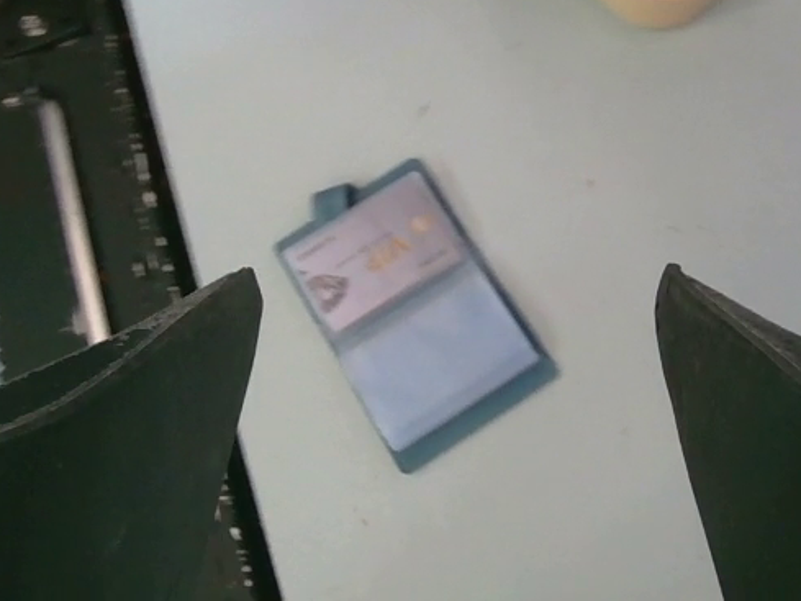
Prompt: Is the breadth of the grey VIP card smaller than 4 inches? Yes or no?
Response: Yes.

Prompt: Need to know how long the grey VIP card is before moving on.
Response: 3.7 inches.

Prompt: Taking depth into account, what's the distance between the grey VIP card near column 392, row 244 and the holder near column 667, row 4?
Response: 8.5 inches.

